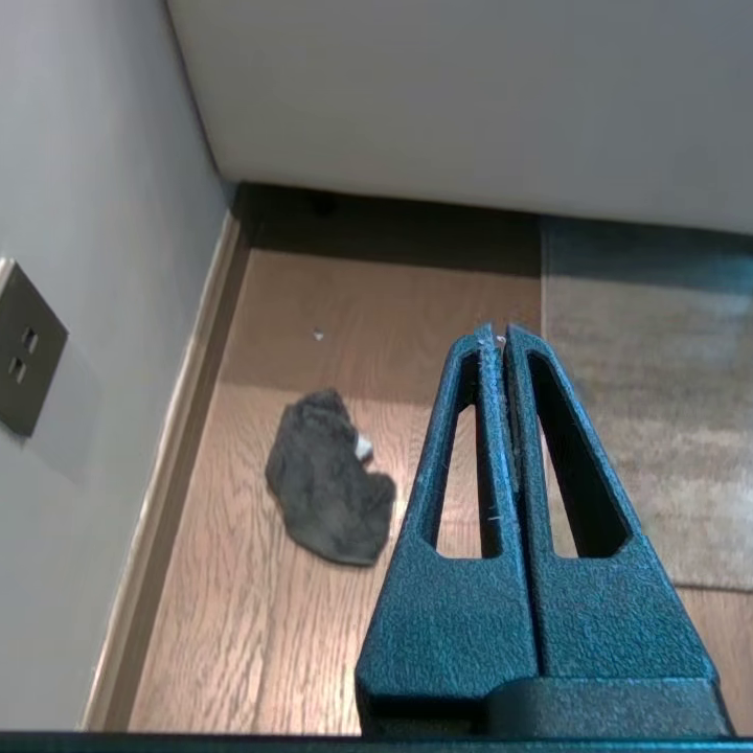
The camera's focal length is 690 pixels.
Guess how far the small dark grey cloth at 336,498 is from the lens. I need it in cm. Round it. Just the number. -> 72
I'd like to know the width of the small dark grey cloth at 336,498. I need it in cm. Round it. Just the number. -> 10
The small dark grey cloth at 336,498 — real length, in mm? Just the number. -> 187
